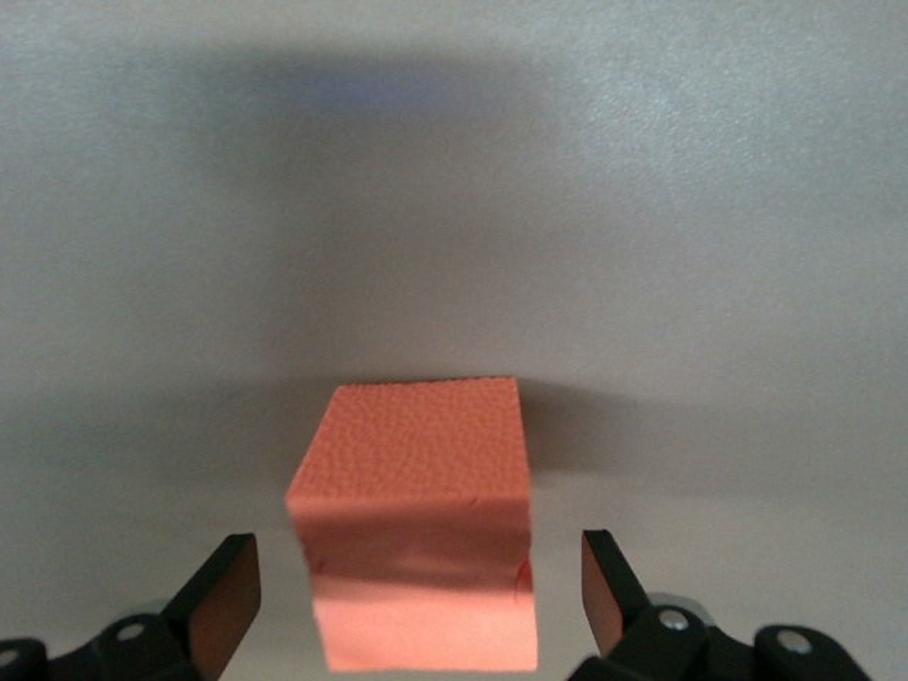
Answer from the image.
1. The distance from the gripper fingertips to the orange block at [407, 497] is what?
Around 40 millimetres, I'd say.
